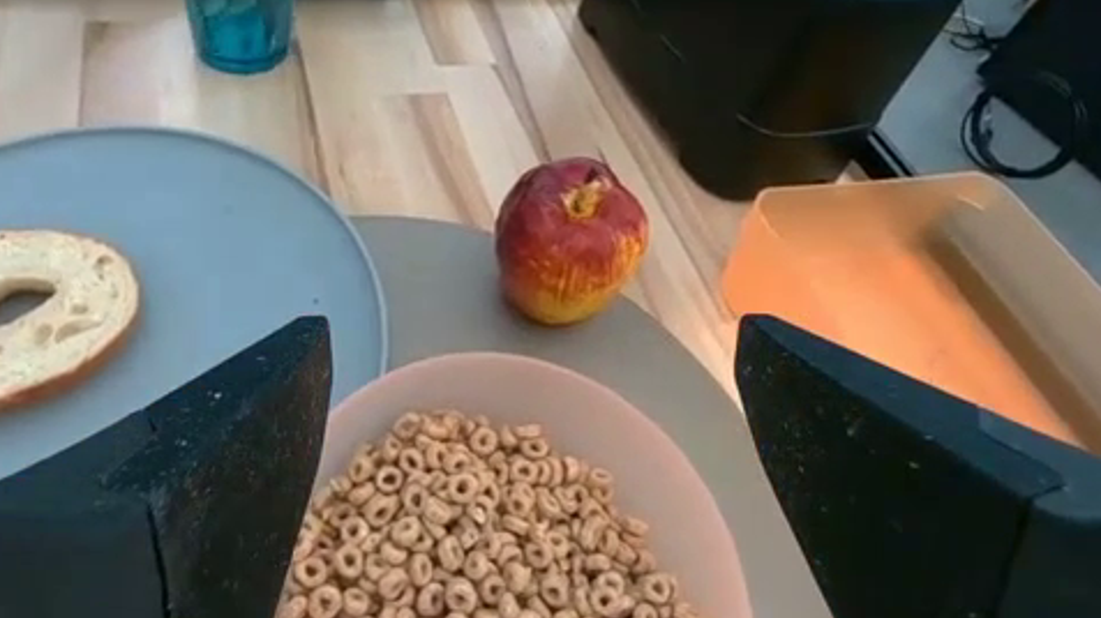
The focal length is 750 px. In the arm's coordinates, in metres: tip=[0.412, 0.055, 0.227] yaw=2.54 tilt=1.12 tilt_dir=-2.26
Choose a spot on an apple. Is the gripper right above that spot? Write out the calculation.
Apple: pixel (573, 220)
Going straight down, the gripper lands: below the picture
Gap right in the picture ≈ 0.063 m
Gap up in the picture ≈ 0.178 m
Picture right, in the arm's axes = (cos(yaw), sin(yaw)) = (cos(2.54), sin(2.54)) = (-0.824, 0.566)
Picture up, in the arm's axes = (-sin(yaw), cos(yaw)) = (-0.566, -0.824)
Move = gap right × picture right + gap up × picture up = 0.063 × (-0.824, 0.566) + 0.178 × (-0.566, -0.824) = (-0.153, -0.111) m
Target = tip + move = (0.412, 0.055) + (-0.153, -0.111) = (0.259, -0.056) m
Distance to move = √((-0.153)² + (-0.111)²) = 0.189 m
Lined up (within 0.02 m)? 0.189 ≥ 0.02, so no
